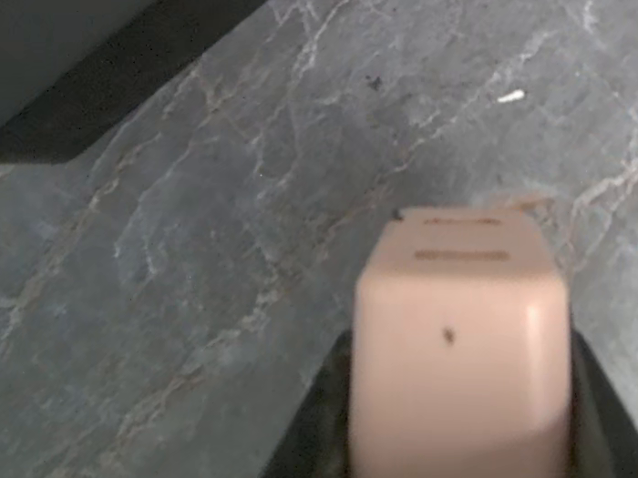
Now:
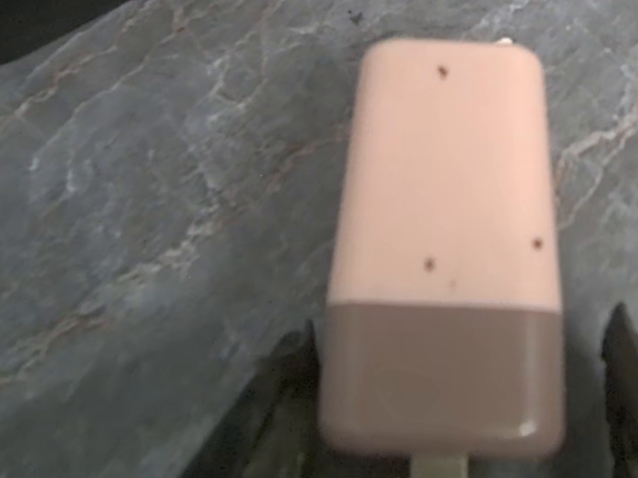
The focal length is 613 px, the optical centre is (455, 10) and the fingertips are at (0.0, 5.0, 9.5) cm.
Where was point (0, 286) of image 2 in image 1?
[116, 356]
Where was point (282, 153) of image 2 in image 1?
[325, 223]
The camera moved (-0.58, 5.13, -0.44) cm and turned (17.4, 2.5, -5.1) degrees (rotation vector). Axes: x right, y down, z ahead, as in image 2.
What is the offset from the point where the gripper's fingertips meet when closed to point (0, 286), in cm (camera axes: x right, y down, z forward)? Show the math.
In image 1: (116, 356)
Lens distortion: small
Without the rotation = (116, 356) rotated by (-17.4, -2.5, 5.1) degrees = (-66, 634)
Shift in y = 634 − 286 = 348 px
Pixels from centre = 634 − 10 = 624 px
Depth = (focal length × move down − pixels from centre × move ahead) / shift = (613 × 5.13 − 624 × (-0.44)) / 348 = (3144.69 − (-274.56)) / 348 = 3419.25 / 348 = 9.8 cm
Right of the camera ≈ -7.3 cm
Down from the camera ≈ 4.1 cm
From the fingertips = (right, down, depth) − fingertips = (-7.3, 4.1, 9.8) − (0.0, 5.0, 9.5) = (-7.3, -0.9, 0.3) cm
If I closed now, would that point be between the fingertips? no
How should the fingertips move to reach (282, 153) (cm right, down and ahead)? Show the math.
In image 1: (325, 223)
Lens distortion: small
Without the rotation = (325, 223) rotated by (-17.4, -2.5, 5.1) degrees = (240, 451)
Shift in y = 451 − 153 = 298 px
Pixels from centre = 451 − 10 = 441 px
Depth = (focal length × move down − pixels from centre × move ahead) / shift = (613 × 5.13 − 441 × (-0.44)) / 298 = (3144.69 − (-194.04)) / 298 = 3338.73 / 298 = 11.2 cm
Right of the camera ≈ -3.2 cm
Down from the camera ≈ 2.4 cm
From the fingertips = (right, down, depth) − fingertips = (-3.2, 2.4, 11.2) − (0.0, 5.0, 9.5) = (-3.2, -2.6, 1.7) cm
If I closed now, would that point be between the fingertips? no
